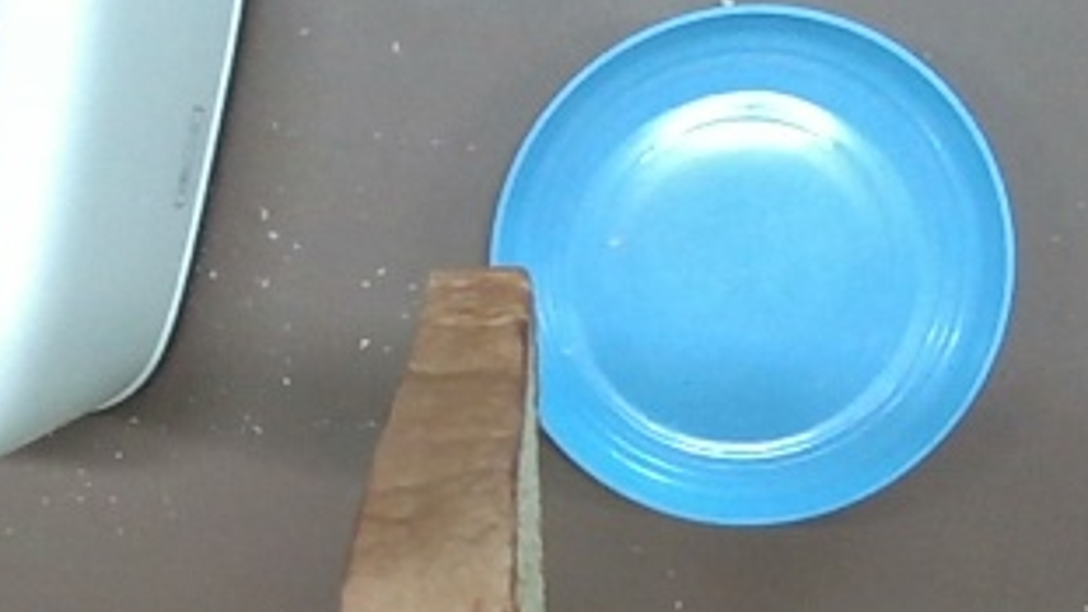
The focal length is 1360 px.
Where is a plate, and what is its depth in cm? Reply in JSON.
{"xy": [760, 211], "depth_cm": 52.7}
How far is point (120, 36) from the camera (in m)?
0.397
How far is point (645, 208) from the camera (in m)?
0.529
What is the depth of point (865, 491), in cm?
53.2
